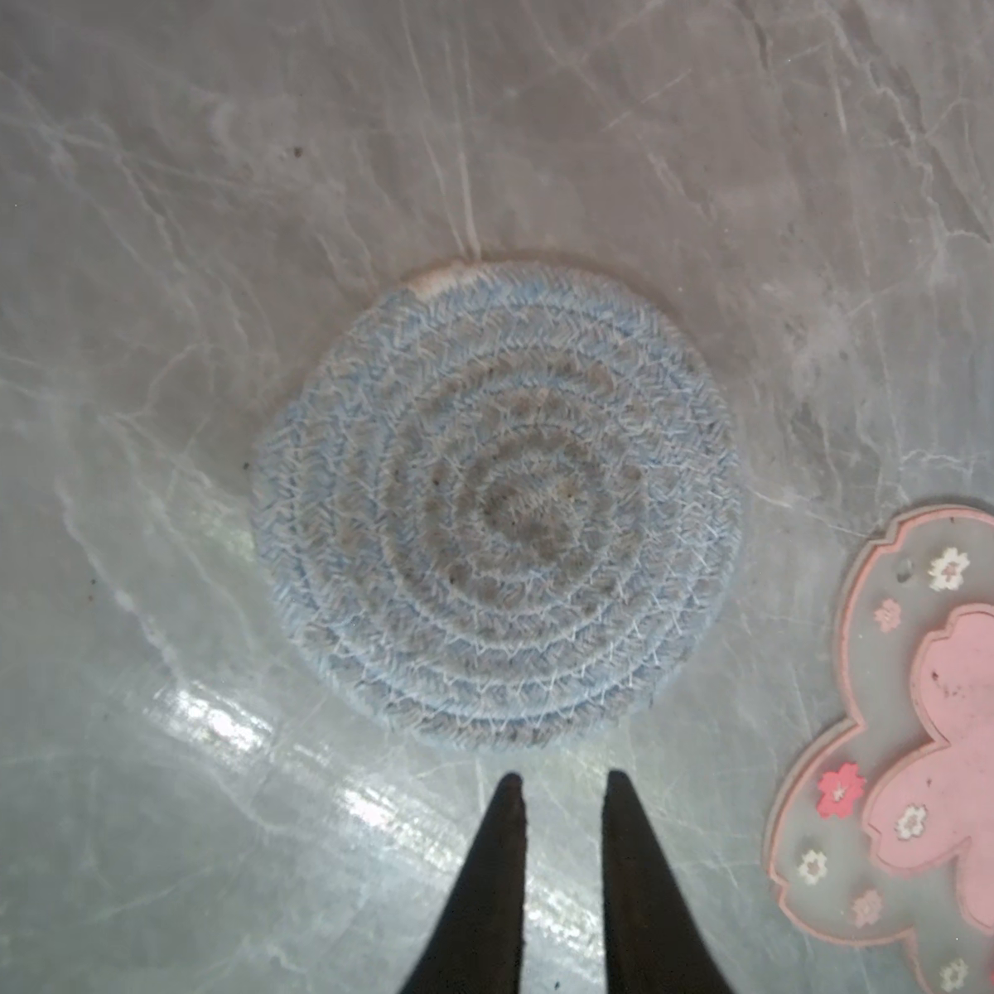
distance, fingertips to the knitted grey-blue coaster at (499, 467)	0.065 meters.
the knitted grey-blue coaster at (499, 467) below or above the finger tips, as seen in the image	Above.
